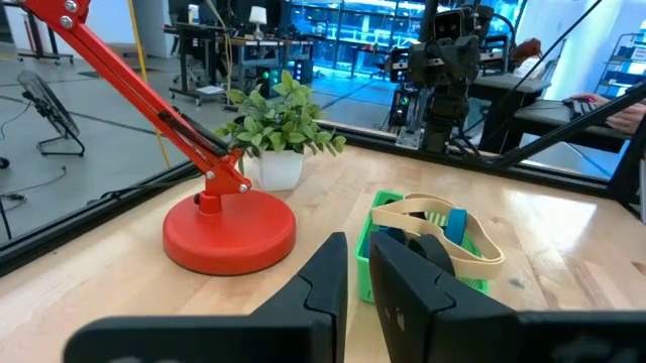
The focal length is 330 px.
Give an estimate of the distance between point (257, 43) and point (351, 299). Measure in inches. Round it.
Answer: 195 inches
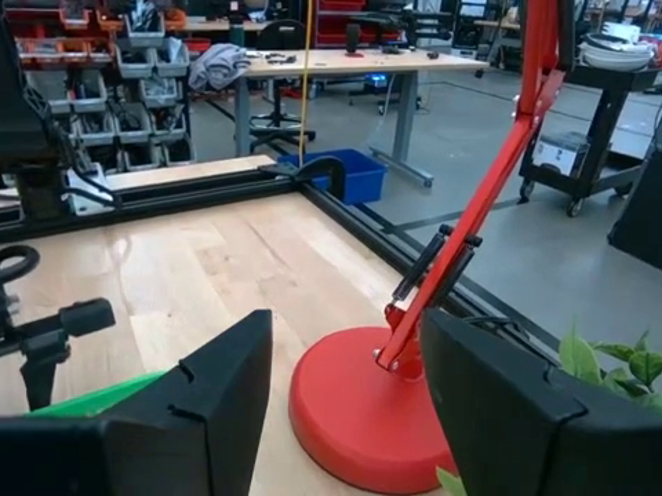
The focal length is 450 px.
Give an estimate of the distance between point (164, 178) and point (362, 58). Measure in inches. Round it.
Answer: 87 inches
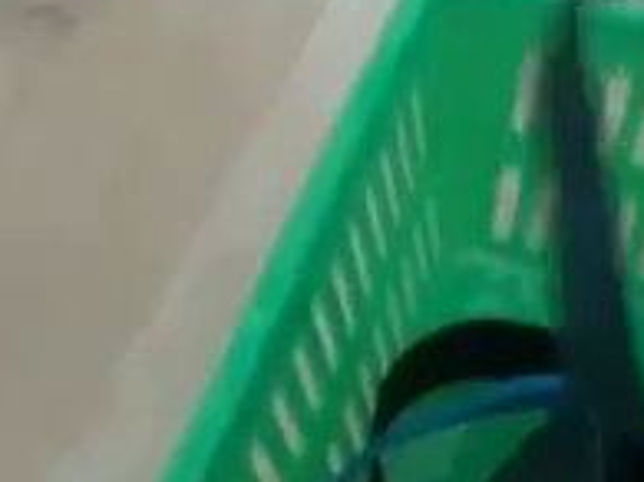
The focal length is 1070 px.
Give an estimate of the distance between point (622, 411) and point (503, 74). Measure in inches. Round it.
Answer: 3 inches
